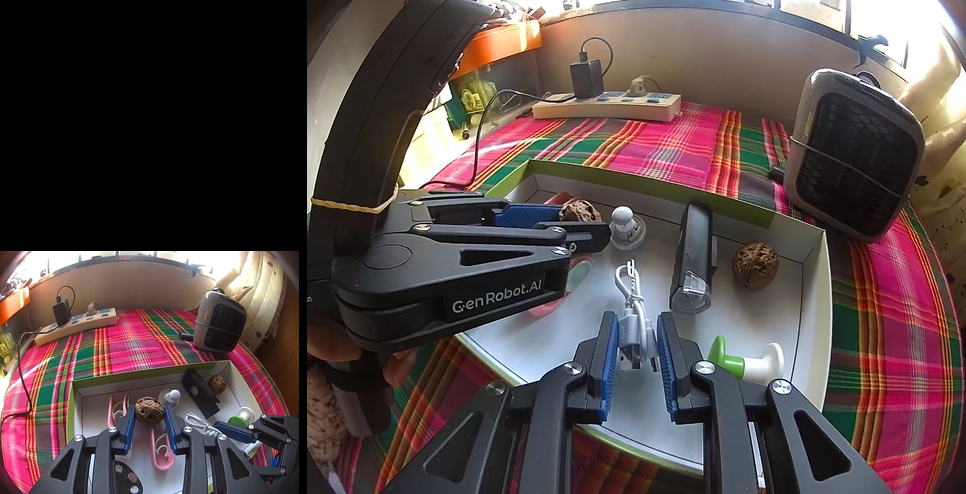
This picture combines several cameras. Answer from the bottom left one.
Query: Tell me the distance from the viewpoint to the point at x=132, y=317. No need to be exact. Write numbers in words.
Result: thirty centimetres
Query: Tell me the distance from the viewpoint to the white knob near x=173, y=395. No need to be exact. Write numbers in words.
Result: twelve centimetres
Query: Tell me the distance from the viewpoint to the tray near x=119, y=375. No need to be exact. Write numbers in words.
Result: twelve centimetres
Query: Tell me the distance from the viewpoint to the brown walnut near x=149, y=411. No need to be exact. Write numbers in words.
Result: ten centimetres
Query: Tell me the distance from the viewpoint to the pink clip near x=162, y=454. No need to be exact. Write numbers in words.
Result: ten centimetres
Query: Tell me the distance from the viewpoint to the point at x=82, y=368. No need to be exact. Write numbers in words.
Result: seventeen centimetres
